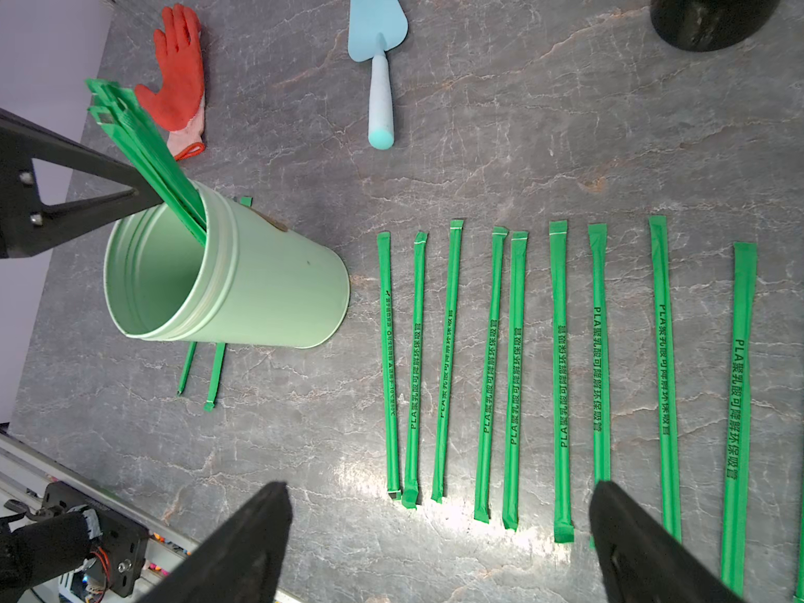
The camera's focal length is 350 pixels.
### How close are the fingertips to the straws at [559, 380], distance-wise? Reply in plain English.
That's about 217 mm.

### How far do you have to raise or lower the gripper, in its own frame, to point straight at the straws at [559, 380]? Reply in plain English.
Move the gripper 92 mm down.

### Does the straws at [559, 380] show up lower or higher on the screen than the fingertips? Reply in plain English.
In the image, the straws at [559, 380] appears higher than the fingertips.

